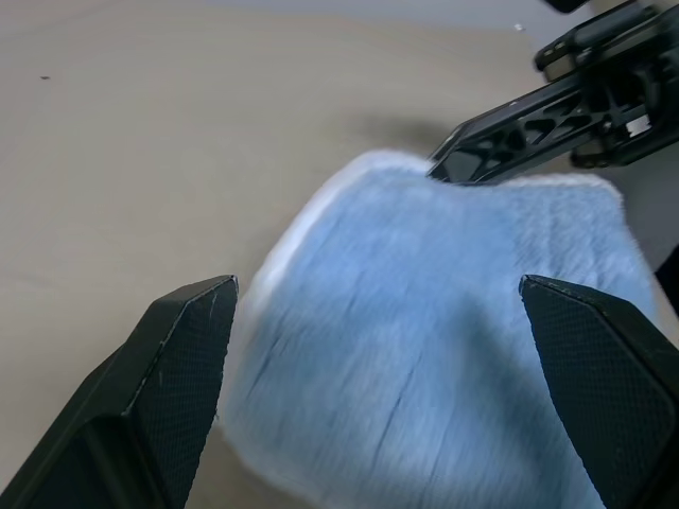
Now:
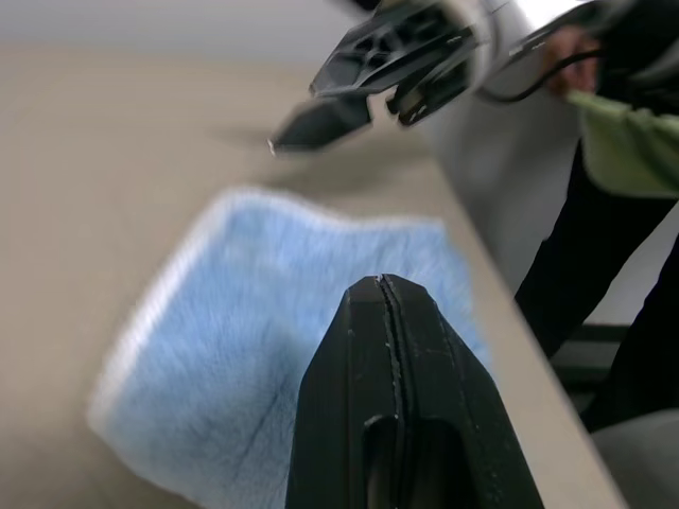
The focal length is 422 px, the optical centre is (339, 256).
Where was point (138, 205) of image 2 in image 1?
[246, 186]
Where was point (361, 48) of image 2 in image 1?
moved
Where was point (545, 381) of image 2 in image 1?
out of view
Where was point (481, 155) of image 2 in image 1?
hidden
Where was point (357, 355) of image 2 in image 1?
on the gripper
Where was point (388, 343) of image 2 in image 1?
on the gripper
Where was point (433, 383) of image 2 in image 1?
on the gripper
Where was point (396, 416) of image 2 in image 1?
on the gripper
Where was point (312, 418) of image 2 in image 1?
on the gripper
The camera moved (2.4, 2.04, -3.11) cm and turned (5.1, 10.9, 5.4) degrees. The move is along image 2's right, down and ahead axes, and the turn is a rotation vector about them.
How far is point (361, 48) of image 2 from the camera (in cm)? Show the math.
Match in image 1: it moved, so can't triangulate
Depth ≈ 20.2 cm
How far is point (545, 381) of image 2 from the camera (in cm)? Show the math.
Match in image 1: out of view, so can't triangulate
Depth ≈ 17.8 cm
